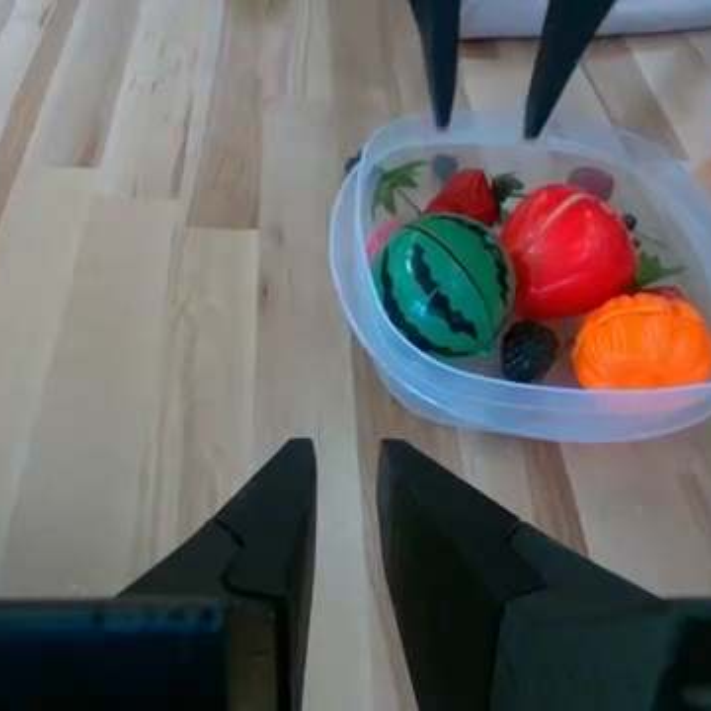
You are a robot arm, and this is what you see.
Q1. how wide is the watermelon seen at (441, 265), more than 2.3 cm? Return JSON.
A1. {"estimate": true}

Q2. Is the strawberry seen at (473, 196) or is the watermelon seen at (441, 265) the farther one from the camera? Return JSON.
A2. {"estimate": "strawberry"}

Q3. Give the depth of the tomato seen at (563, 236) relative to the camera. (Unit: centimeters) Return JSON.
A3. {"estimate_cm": 25.6}

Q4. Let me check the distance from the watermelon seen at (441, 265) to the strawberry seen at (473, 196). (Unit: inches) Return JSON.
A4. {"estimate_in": 2.8}

